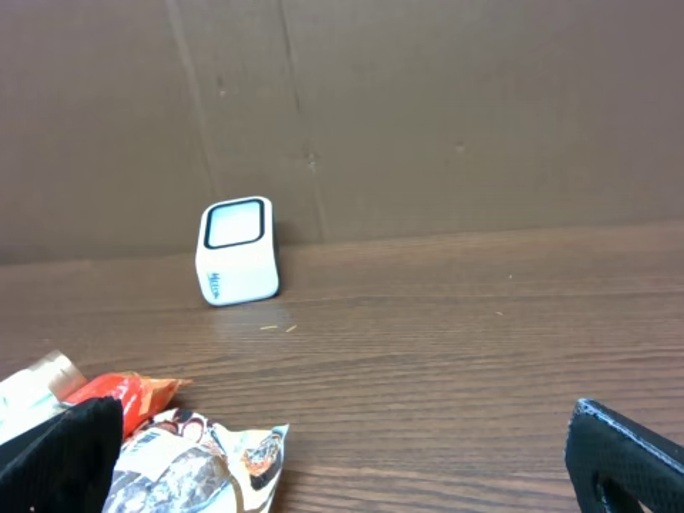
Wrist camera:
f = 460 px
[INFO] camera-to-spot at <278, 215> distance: 66 cm
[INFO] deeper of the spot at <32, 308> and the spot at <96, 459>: the spot at <32, 308>
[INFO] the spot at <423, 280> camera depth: 53 cm
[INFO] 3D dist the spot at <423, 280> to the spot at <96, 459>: 46 cm
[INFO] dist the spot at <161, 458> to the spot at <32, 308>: 45 cm
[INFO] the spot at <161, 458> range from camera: 29 cm
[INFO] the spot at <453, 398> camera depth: 35 cm
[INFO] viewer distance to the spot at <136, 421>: 34 cm
